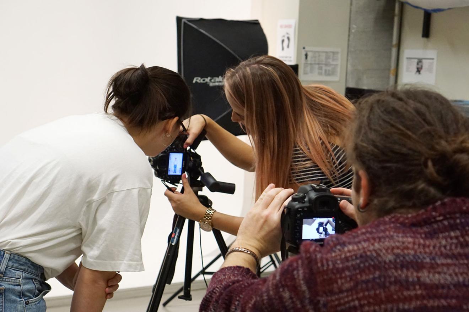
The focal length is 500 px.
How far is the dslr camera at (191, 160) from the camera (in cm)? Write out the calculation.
Edges: (148, 158), (234, 192)
Actual size ~ 31.9 cm
Size in pixels = sqrt((234 - 148)**2 + (192 - 158)**2) = 92 px
Distance = focal length * actual size / size in pixels = 500 * 31.9 / 92 = 173.4 cm
